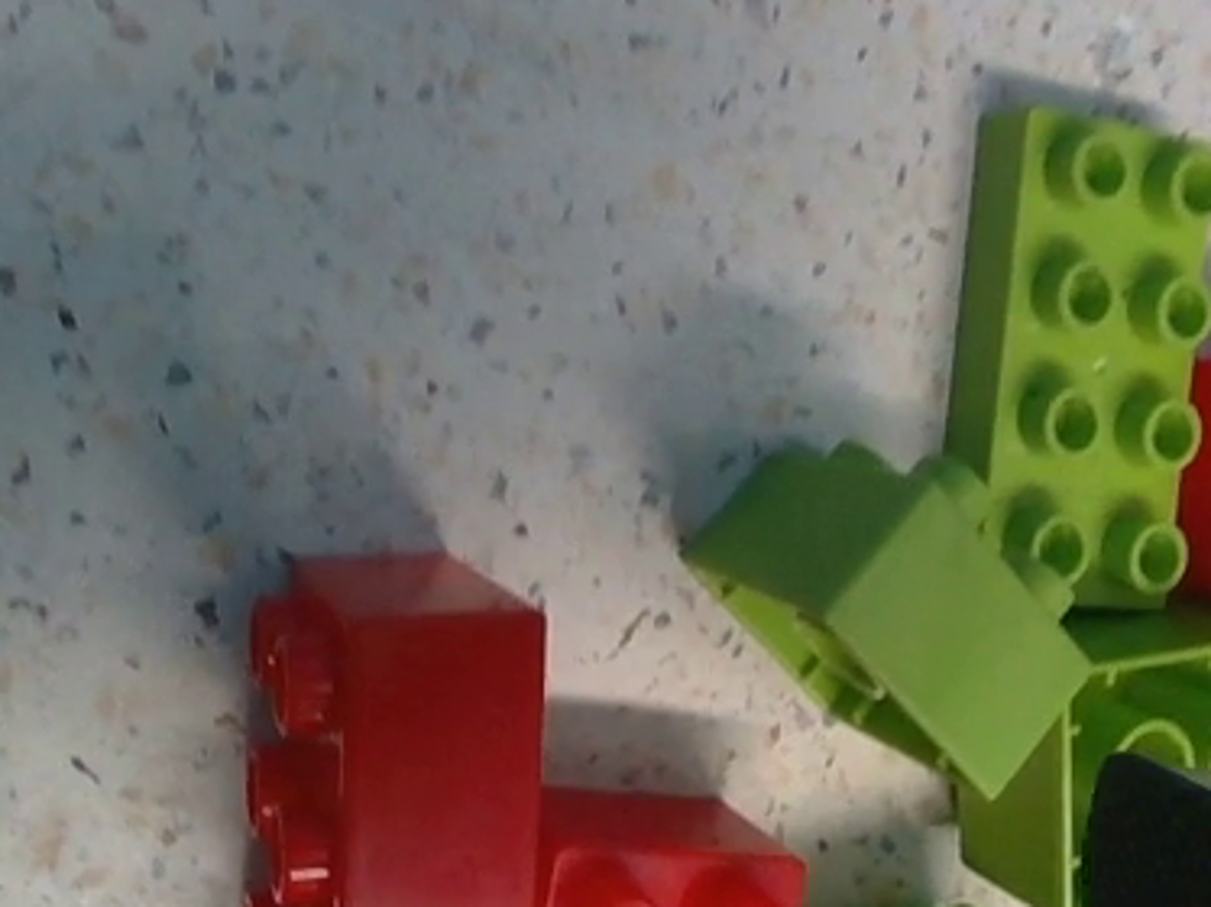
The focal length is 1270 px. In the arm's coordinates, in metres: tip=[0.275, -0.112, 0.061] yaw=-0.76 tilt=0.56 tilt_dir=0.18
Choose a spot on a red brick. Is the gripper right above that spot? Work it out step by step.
Red brick: pixel (399, 840)
Spot straight below the gripper: (396, 725)
Offset right in the picture ≈ 0.000 m
Offset up in the picture ≈ -0.011 m
Picture right, in the arm's axes = (cos(yaw), sin(yaw)) = (cos(-0.76), sin(-0.76)) = (0.725, -0.689)
Picture up, in the arm's axes = (-sin(yaw), cos(yaw)) = (0.689, 0.725)
Move = offset right × picture right + offset up × picture up = 0.000 × (0.725, -0.689) + (-0.011) × (0.689, 0.725) = (-0.008, -0.008) m
Goal = tip + move = (0.275, -0.112) + (-0.008, -0.008) = (0.267, -0.120) m
Distance to move = √((-0.008)² + (-0.008)²) = 0.011 m
Lined up (within 0.02 m)? 0.011 < 0.02, so yes
